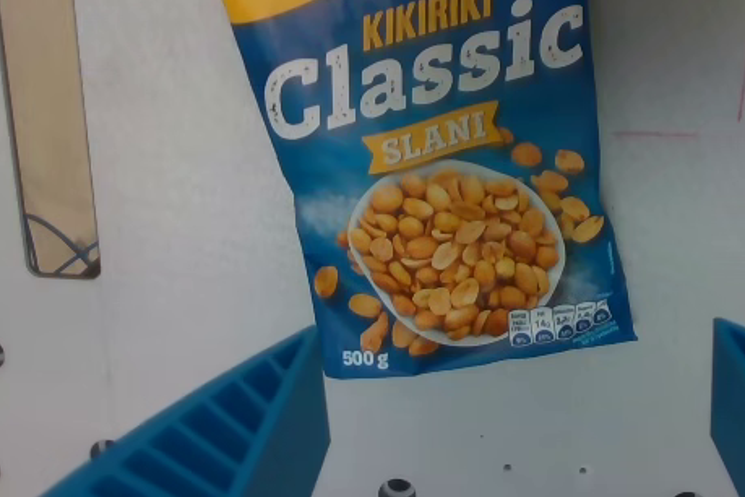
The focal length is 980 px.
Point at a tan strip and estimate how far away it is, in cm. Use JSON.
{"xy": [41, 72], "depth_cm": 40.0}
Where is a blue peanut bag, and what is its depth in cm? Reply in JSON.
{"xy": [447, 121], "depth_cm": 37.4}
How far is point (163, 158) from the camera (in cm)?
41.6
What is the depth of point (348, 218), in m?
0.397
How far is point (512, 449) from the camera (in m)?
0.479
